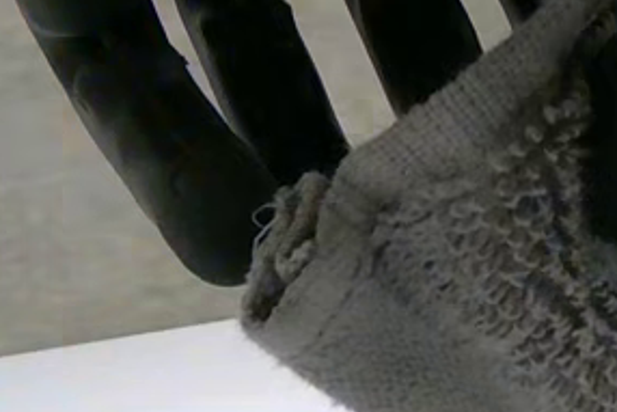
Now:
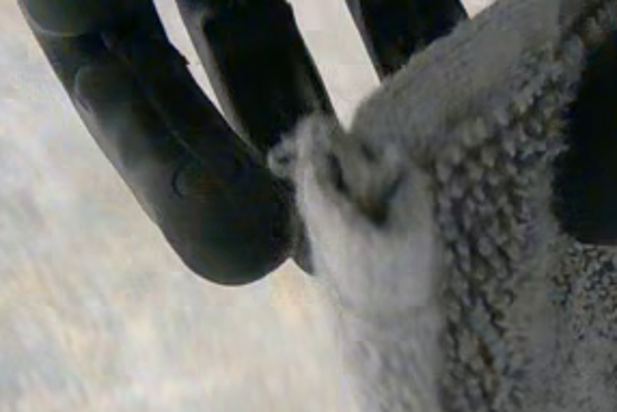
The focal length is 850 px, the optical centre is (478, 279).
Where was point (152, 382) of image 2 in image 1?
out of view
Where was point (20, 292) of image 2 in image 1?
out of view
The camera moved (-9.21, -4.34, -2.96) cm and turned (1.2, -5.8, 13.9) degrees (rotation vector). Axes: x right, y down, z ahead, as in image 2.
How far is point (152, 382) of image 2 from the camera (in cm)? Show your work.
Match in image 1: out of view, so can't triangulate
Depth: about 62.3 cm
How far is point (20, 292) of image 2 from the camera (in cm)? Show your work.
Match in image 1: out of view, so can't triangulate
Depth: about 59.6 cm
